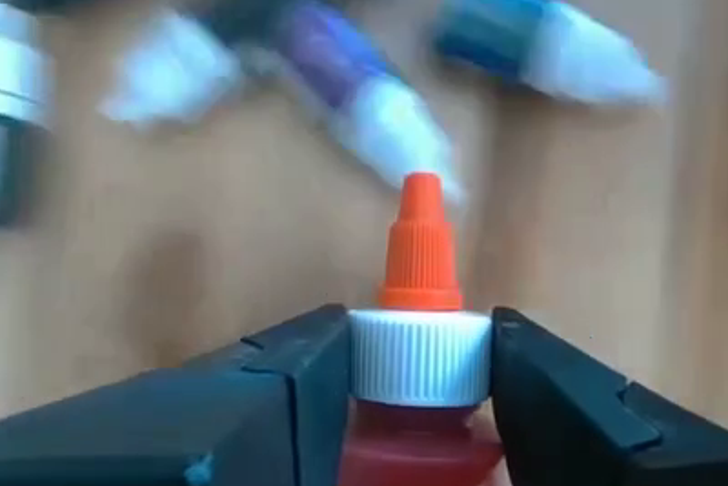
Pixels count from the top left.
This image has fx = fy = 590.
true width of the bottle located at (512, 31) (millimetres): 19
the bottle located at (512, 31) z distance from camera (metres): 0.124
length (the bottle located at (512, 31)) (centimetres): 5.1
